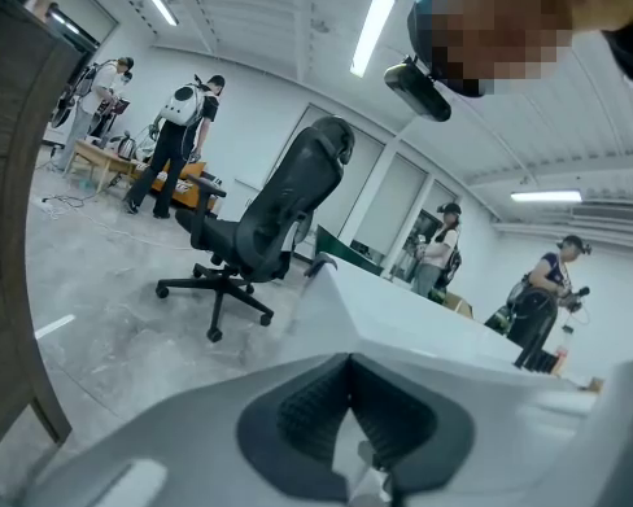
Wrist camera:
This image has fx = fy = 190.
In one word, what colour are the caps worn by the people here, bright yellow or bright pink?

Dark

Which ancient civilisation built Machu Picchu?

The Inca

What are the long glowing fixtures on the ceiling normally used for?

Lighting up the room

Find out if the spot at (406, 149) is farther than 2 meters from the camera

Yes.

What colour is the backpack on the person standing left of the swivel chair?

The backpack is white.

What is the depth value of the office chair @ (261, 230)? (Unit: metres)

Around 0.84 meters.

